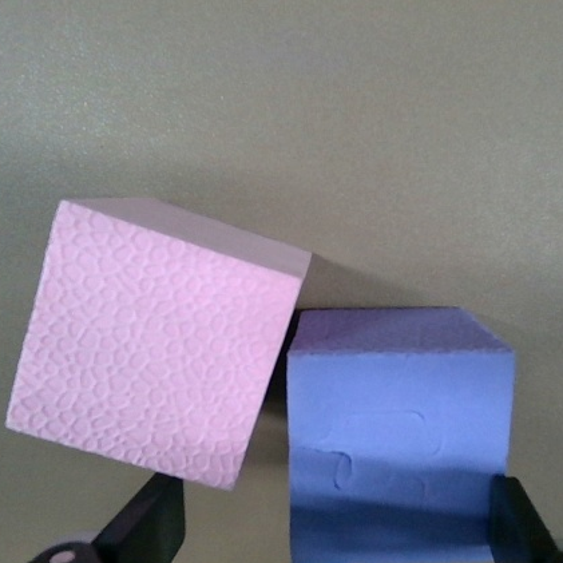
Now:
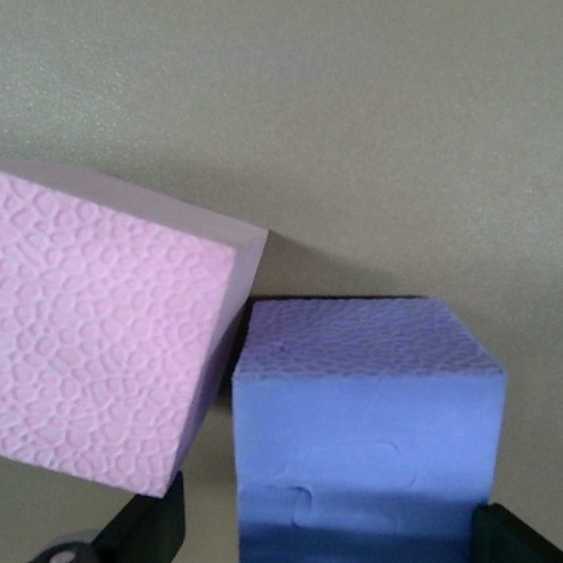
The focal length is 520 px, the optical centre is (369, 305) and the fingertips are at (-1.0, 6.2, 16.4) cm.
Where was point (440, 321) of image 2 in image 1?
[461, 321]
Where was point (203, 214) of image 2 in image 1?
[258, 241]
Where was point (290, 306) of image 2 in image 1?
[332, 314]
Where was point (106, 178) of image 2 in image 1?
[172, 209]
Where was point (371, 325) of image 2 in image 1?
[401, 325]
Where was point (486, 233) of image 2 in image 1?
[507, 255]
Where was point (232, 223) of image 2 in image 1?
[282, 249]
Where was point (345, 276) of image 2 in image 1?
[380, 292]
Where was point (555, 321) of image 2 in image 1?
out of view
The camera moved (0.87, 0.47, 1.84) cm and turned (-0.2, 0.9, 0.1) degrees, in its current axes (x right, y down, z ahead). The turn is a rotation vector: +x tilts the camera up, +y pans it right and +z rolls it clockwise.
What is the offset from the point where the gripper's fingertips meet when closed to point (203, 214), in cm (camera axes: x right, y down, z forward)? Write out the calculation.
Match in image 1: (258, 241)
Lens distortion: small
With the camera's turn undone = (258, 241) rotated by (0.2, -0.9, -0.1) degrees = (249, 239)
Parallax in x = 249 - 203 = 46 px
Pixels from centre = 249 - 369 = -120 px
Depth = (focal length * move right - pixels from centre * move ahead) / parallax = (520 * 0.87 - (-120) * 1.84) / 46 = (452.4 - (-220.8)) / 46 = 673.2 / 46 = 14.6 cm
Right of the camera = (x - centre x) * depth / focal length = (203 - 369) * 14.6 / 520 = -4.7 cm
Down from the camera = (y - centre y) * depth / focal length = (214 - 305) * 14.6 / 520 = -2.6 cm
Offset = (right, down, depth) - fingertips = (-4.7, -2.6, 14.6) - (-1.0, 6.2, 16.4) = (-3.7, -8.8, -1.8) cm
Would closing now pinch that exact spot? no
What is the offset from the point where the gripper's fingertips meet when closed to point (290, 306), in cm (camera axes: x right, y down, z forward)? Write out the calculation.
Match in image 1: (332, 314)
Lens distortion: small
With the camera's turn undone = (332, 314) rotated by (0.2, -0.9, -0.1) degrees = (324, 312)
Parallax in x = 324 - 290 = 34 px
Pixels from centre = 324 - 369 = -45 px
Depth = (focal length * move right - pixels from centre * move ahead) / parallax = (520 * 0.87 - (-45) * 1.84) / 34 = (452.4 - (-82.8)) / 34 = 535.2 / 34 = 15.7 cm
Right of the camera = (x - centre x) * depth / focal length = (290 - 369) * 15.7 / 520 = -2.4 cm
Down from the camera = (y - centre y) * depth / focal length = (306 - 305) * 15.7 / 520 = 0.0 cm
Offset = (right, down, depth) - fingertips = (-2.4, 0.0, 15.7) - (-1.0, 6.2, 16.4) = (-1.4, -6.2, -0.7) cm
Would closing now pinch that exact spot? no
